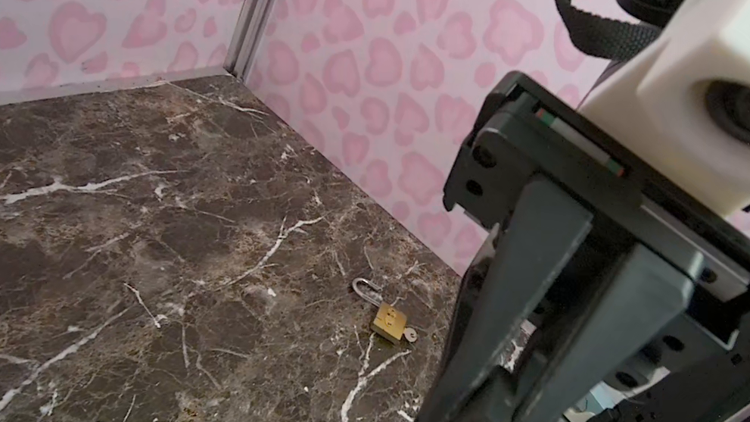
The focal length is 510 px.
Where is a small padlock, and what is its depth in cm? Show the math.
Location: (391, 322)
Opposite edges: (352, 284), (408, 342)
Apparent size = √((408 − 352)² + (342 − 284)²) = 81 px
Physical size ≈ 10.4 cm
Distance = focal length × physical size ÷ apparent size = 510 × 10.4 ÷ 81 = 65.5 cm
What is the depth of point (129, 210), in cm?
55.3
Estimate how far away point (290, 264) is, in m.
0.630
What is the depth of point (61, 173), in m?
0.537
